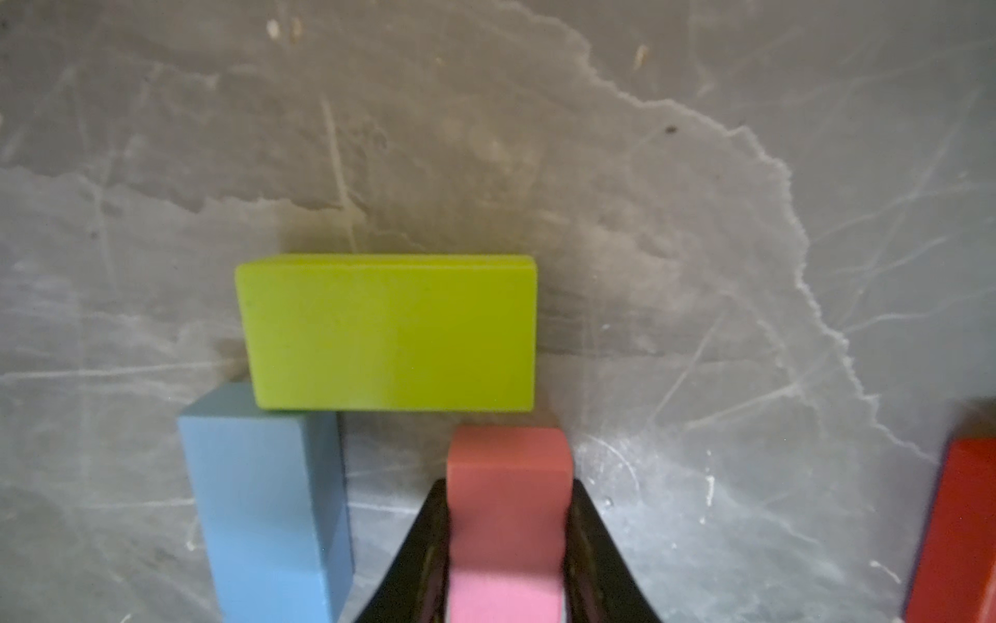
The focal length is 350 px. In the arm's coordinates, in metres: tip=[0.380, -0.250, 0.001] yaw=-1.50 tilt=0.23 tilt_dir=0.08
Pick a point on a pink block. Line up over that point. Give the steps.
Pink block: at (506, 585)
Going straight down, the gripper lands at: (500, 499)
Error right in the image: about 0.001 m
Error up in the image: about -0.010 m
Image right, in the arm's axes = (cos(yaw), sin(yaw)) = (cos(-1.50), sin(-1.50)) = (0.071, -0.997)
Image up, in the arm's axes = (-sin(yaw), cos(yaw)) = (0.997, 0.071)
Move = error right * image right + error up * image up = 0.001 * (0.071, -0.997) + (-0.010) * (0.997, 0.071) = (-0.010, -0.002) m
New position = tip + move = (0.380, -0.250) + (-0.010, -0.002) = (0.370, -0.252) m
Length of the move = sqrt((-0.010)^2 + (-0.002)^2) = 0.010 m
Lined up before moving (within 0.02 m)? 0.010 < 0.02, so yes
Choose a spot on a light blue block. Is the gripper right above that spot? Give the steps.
Light blue block: at (263, 501)
Going straight down, the gripper lands at: (500, 499)
Error right in the image: about -0.056 m
Error up in the image: about 0.009 m
Image right, in the arm's axes = (cos(yaw), sin(yaw)) = (cos(-1.50), sin(-1.50)) = (0.071, -0.997)
Image up, in the arm's axes = (-sin(yaw), cos(yaw)) = (0.997, 0.071)
Move = error right * image right + error up * image up = -0.056 * (0.071, -0.997) + 0.009 * (0.997, 0.071) = (0.005, 0.056) m
New position = tip + move = (0.380, -0.250) + (0.005, 0.056) = (0.385, -0.194) m
Length of the move = sqrt(0.005^2 + 0.056^2) = 0.056 m
Lined up (within 0.02 m)? 0.056 >= 0.02, so no
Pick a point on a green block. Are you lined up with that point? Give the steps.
Green block: at (388, 331)
Going straight down, the gripper lands at: (500, 499)
Error right in the image: about -0.023 m
Error up in the image: about 0.049 m
Image right, in the arm's axes = (cos(yaw), sin(yaw)) = (cos(-1.50), sin(-1.50)) = (0.071, -0.997)
Image up, in the arm's axes = (-sin(yaw), cos(yaw)) = (0.997, 0.071)
Move = error right * image right + error up * image up = -0.023 * (0.071, -0.997) + 0.049 * (0.997, 0.071) = (0.047, 0.026) m
New position = tip + move = (0.380, -0.250) + (0.047, 0.026) = (0.427, -0.224) m
Length of the move = sqrt(0.047^2 + 0.026^2) = 0.054 m
Lined up (within 0.02 m)? 0.054 >= 0.02, so no
